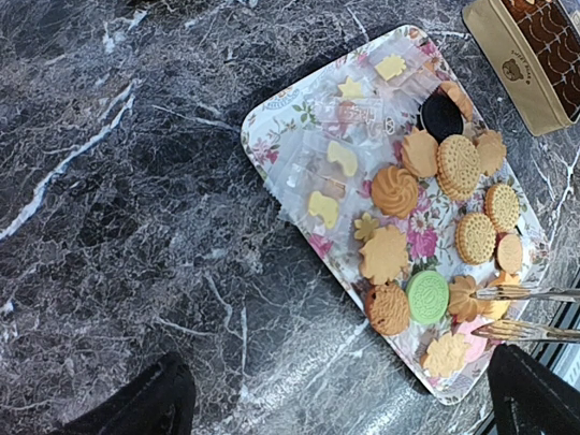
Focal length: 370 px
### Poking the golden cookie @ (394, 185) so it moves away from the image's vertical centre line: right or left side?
Left

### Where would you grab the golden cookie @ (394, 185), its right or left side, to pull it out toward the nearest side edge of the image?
Right

